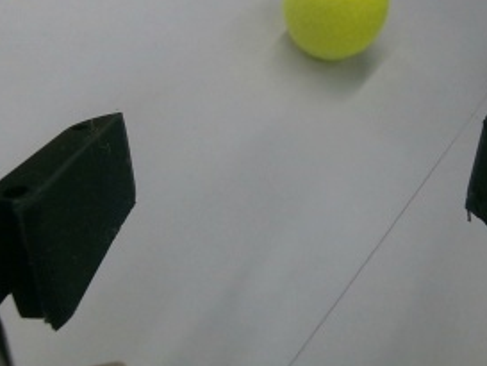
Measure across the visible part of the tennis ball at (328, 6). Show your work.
Physical size ≈ 6.1 cm
Edge pixels: (284, 6), (387, 6)
Apparent size = 387 − 284 = 103 px
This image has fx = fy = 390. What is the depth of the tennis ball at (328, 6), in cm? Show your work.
Depth = focal length × physical size / apparent size = 390 × 6.1 / 103 = 23.1 cm
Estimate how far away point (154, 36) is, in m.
0.263
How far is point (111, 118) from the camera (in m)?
0.089
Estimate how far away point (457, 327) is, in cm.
19.2
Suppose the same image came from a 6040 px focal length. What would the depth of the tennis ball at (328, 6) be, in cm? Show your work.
Depth = focal length × physical size / apparent size = 6040 × 6.1 / 103 = 357.7 cm
